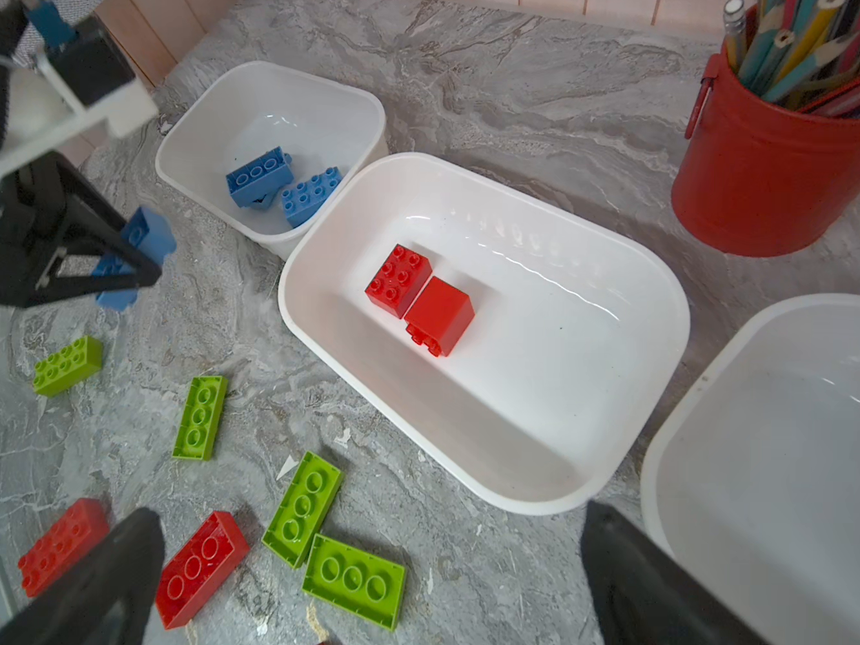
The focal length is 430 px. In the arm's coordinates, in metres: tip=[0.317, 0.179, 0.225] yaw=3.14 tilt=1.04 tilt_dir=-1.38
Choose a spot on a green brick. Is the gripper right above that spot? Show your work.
Green brick: at (302, 512)
Where the gripper would land: (485, 554)
Error right in the image ≈ -0.124 m
Error up in the image ≈ 0.024 m
Image right, in the arm's axes = (cos(yaw), sin(yaw)) = (cos(3.14), sin(3.14)) = (-1.000, 0.002)
Image up, in the arm's axes = (-sin(yaw), cos(yaw)) = (-0.002, -1.000)
Move = error right · image right + error up · image up = -0.124 · (-1.000, 0.002) + 0.024 · (-0.002, -1.000) = (0.124, -0.024) m
Target = tip + move = (0.317, 0.179) + (0.124, -0.024) = (0.441, 0.155) m
Length of the move = √(0.124² + (-0.024)²) = 0.126 m
Lined up (within 0.02 m)? 0.126 ≥ 0.02, so no
